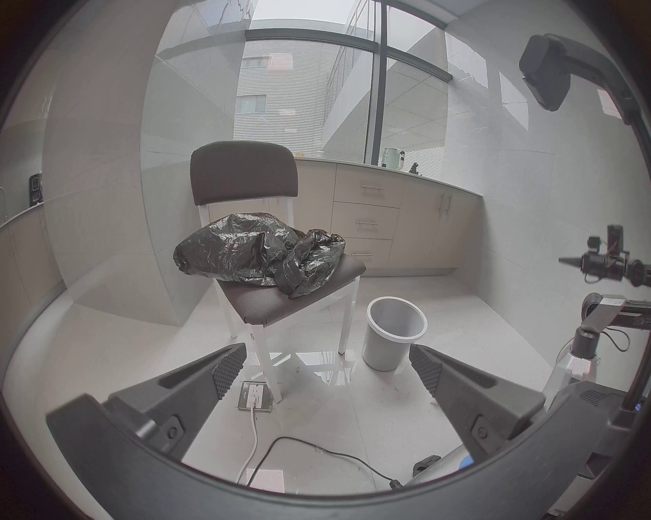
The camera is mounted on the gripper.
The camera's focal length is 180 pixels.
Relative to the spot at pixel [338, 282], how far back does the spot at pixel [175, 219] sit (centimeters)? 21.5
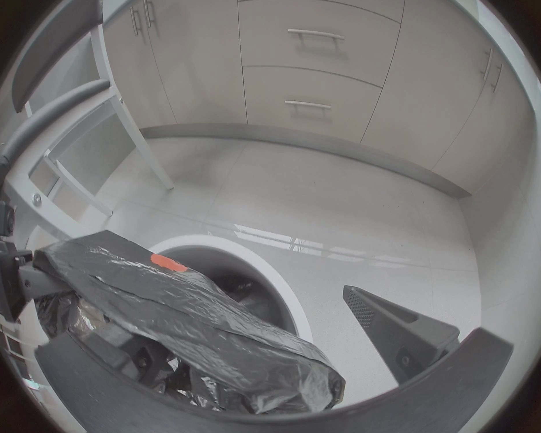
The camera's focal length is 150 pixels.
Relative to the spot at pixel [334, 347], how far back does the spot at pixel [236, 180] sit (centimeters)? 26.8
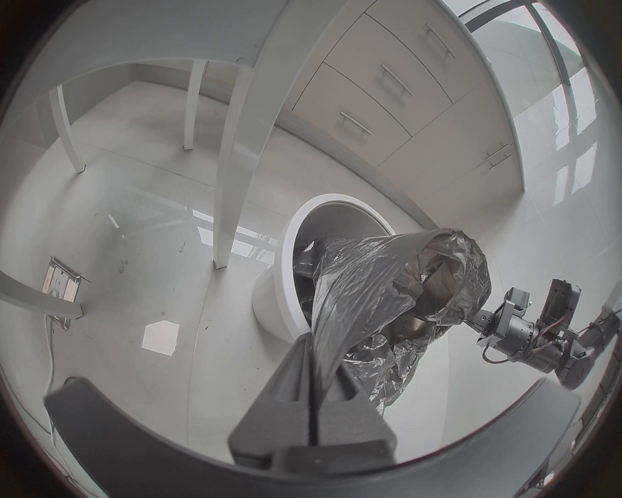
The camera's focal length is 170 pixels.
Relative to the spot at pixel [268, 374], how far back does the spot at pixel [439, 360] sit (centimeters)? 36.2
